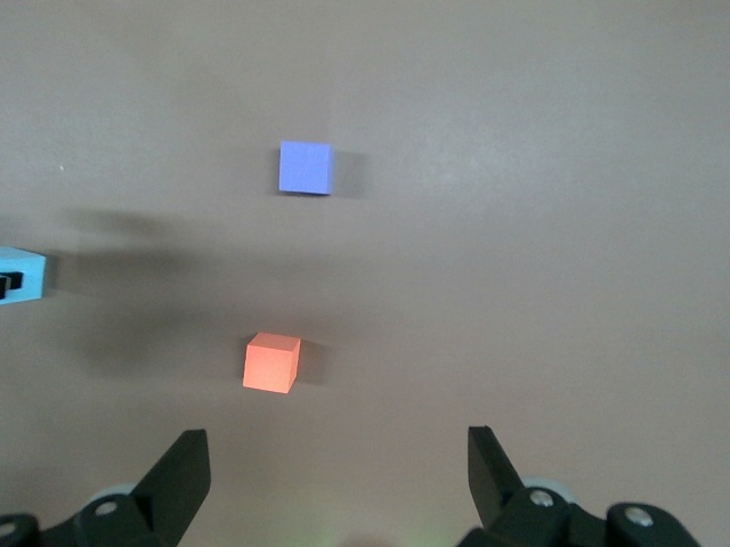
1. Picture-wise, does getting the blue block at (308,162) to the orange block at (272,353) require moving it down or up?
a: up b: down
b: down
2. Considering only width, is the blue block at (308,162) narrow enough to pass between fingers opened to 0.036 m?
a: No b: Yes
a: No
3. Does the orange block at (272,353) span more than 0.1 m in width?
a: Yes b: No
b: No
